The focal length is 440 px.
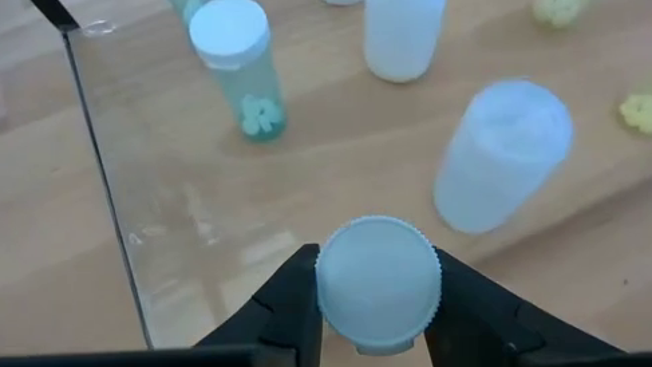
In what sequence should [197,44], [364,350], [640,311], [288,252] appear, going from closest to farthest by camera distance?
1. [364,350]
2. [197,44]
3. [288,252]
4. [640,311]

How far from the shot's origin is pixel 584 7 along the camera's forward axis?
8.19 inches

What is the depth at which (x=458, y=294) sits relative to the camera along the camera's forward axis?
0.076 metres

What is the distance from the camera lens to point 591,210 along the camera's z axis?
0.729 feet

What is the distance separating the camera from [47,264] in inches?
8.96

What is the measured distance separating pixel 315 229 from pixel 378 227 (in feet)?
0.305

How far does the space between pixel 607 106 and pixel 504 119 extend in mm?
105

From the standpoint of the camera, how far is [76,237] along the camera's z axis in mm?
233

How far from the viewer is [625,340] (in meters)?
0.198

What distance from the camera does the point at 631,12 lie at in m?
0.219

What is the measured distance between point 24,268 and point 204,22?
0.566 ft

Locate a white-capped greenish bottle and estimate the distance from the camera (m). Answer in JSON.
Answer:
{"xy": [378, 283], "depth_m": 0.087}

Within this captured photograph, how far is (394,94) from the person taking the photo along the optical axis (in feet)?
0.678

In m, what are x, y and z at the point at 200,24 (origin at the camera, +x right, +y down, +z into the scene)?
(-0.043, -0.054, 0.148)

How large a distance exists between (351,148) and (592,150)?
10.8 cm

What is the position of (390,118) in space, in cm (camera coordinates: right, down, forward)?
(3.0, -3.0, 20.2)

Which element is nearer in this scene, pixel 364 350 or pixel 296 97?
pixel 364 350

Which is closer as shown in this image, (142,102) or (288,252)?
(288,252)
